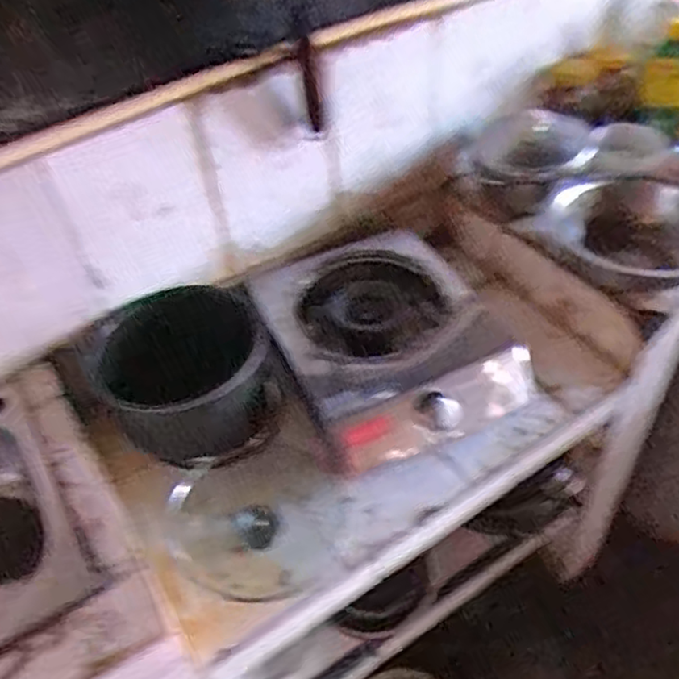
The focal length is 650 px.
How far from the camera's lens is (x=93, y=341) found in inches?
35.48

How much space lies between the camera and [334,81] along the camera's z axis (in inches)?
35.08

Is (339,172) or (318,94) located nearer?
(318,94)

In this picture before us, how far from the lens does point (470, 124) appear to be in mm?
1089

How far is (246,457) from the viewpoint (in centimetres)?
87.4

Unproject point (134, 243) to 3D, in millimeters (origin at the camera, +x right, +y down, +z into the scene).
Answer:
(-279, -130, 880)

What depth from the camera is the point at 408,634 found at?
3.495 ft

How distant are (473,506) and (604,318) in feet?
1.158

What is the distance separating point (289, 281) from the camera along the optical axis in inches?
39.09

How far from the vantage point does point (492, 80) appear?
1017 mm

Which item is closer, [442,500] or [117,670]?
[117,670]

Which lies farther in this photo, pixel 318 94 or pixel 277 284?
pixel 277 284

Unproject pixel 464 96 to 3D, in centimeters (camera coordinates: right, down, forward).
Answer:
(19.3, -37.4, 99.6)

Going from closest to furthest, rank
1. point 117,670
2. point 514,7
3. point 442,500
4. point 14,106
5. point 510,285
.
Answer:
point 117,670
point 14,106
point 442,500
point 514,7
point 510,285

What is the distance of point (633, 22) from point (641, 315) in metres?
0.580

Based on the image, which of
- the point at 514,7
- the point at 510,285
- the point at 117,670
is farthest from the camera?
the point at 510,285

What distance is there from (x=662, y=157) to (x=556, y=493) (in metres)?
0.570

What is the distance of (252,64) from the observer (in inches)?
31.96

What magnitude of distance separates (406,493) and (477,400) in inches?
6.42

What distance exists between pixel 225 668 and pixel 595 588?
3.044 ft

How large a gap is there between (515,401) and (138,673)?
570 mm

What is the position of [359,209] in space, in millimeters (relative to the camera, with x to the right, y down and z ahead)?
(32, -210, 1043)

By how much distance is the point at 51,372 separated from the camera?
2.920 feet
